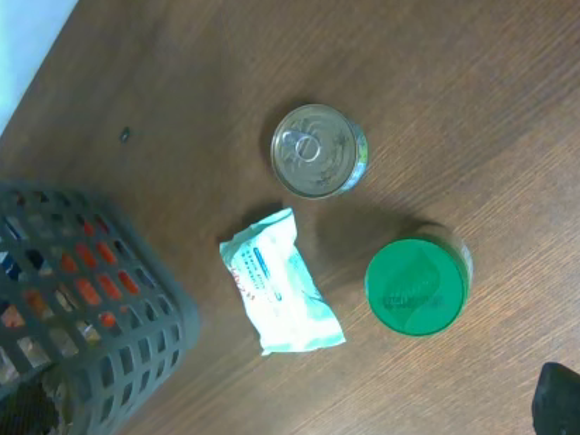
### What's the range from the camera to the spot at pixel <187, 71>?
(a) 0.449m
(b) 0.704m
(a)

### Looking at this photo, is the spot at pixel <118, 128> farther from the camera than the spot at pixel <380, 363>?
(a) Yes
(b) No
(a)

### Give the depth of the spot at pixel <444, 97> relative to the camera.
(a) 0.540m
(b) 1.265m
(c) 0.826m
(d) 0.353m
(d)

### I'd like the distance from the camera to the spot at pixel <418, 301>.
(a) 0.200m
(b) 0.295m
(b)

### Say how far the spot at pixel <418, 301> is from the spot at pixel <194, 26>.
(a) 0.196m
(b) 0.330m
(b)

